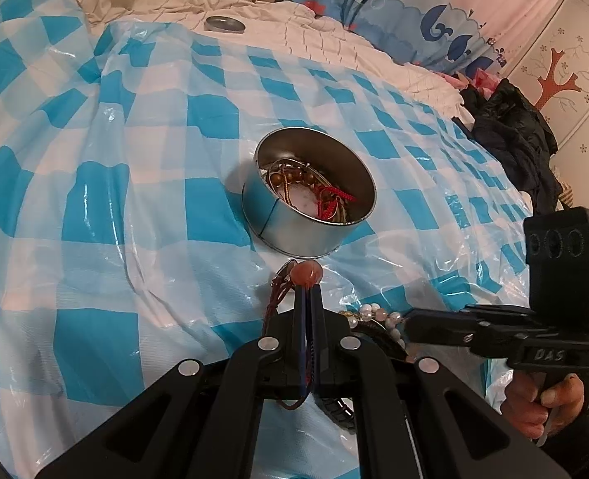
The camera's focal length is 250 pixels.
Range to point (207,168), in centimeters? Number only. 18.6
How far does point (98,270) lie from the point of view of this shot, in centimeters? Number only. 12.1
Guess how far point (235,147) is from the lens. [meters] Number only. 0.214
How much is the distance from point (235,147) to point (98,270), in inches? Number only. 6.0
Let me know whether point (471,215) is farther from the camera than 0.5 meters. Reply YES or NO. NO
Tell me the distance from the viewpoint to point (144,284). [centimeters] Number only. 13.3
